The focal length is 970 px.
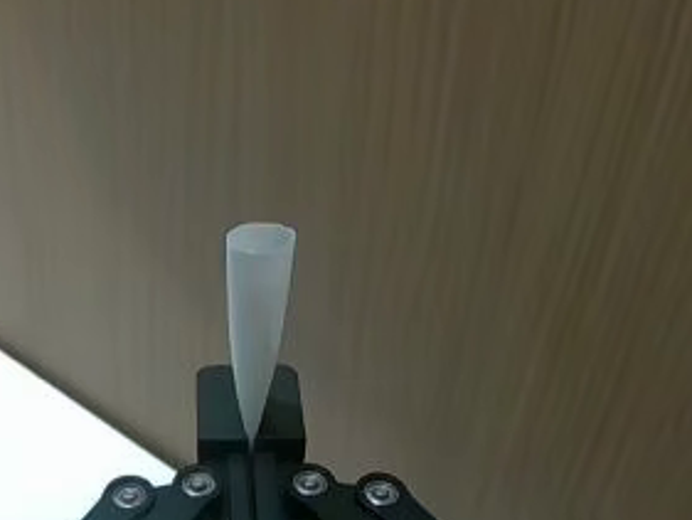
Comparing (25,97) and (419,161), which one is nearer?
(419,161)

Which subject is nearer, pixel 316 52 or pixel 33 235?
pixel 316 52

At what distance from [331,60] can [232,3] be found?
42mm

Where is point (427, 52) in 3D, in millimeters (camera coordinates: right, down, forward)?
(24, -63, 297)

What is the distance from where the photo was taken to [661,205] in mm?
284

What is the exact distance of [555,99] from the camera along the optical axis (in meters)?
0.283

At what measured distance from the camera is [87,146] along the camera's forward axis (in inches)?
16.16

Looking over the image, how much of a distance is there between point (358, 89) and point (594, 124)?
7.6 cm

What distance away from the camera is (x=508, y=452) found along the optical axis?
0.364 metres

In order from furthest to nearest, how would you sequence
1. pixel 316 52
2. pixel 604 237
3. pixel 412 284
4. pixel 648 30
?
pixel 412 284 > pixel 316 52 > pixel 604 237 > pixel 648 30

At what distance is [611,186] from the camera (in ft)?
0.946

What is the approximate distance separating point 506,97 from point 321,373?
153mm

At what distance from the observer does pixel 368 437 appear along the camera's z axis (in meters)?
0.402

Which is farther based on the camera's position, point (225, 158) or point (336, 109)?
point (225, 158)

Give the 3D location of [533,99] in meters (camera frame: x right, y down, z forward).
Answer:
(0.053, -0.046, 0.287)

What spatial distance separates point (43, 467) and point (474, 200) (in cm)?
27.7

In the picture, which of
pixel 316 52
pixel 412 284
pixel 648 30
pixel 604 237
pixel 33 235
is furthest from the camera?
pixel 33 235

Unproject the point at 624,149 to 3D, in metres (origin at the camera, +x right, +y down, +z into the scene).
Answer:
(0.075, -0.031, 0.281)

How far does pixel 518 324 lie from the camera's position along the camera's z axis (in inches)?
13.06

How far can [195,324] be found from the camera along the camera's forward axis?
1.405ft

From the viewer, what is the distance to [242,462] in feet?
0.509

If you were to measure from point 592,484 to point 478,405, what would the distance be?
44mm

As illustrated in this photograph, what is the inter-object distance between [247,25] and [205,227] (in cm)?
9.7
